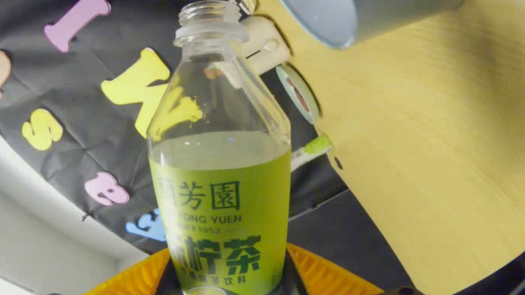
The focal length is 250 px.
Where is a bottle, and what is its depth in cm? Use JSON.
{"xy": [219, 128], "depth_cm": 8.4}
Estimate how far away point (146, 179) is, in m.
1.123
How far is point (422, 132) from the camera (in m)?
0.246
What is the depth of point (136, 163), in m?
1.063
